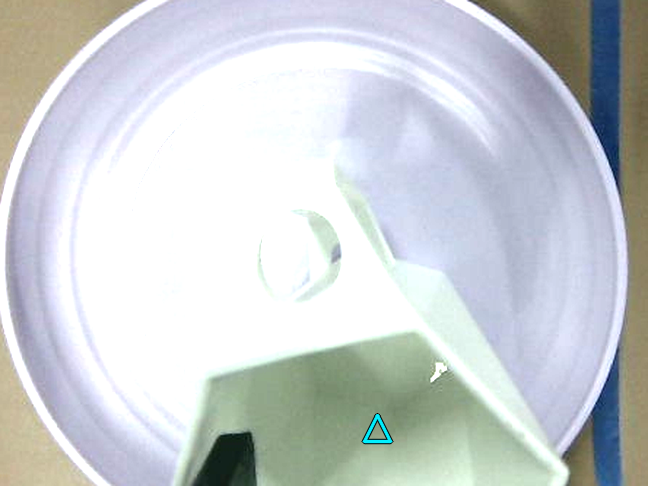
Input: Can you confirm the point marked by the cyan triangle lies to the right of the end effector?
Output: No.
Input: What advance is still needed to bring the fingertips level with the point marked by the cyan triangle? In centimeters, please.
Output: 6.0
